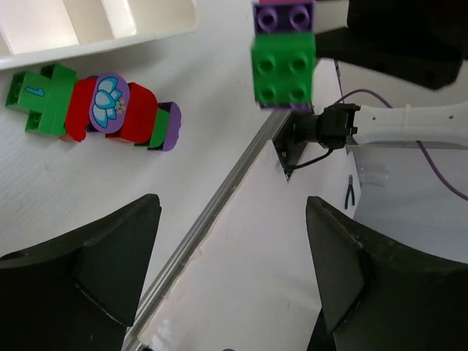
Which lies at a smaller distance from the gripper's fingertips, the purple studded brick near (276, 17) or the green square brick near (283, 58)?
The green square brick

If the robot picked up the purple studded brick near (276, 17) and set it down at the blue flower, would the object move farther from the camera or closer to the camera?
Farther

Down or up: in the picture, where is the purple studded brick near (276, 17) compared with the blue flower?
Up

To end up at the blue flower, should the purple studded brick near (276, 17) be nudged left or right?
Left

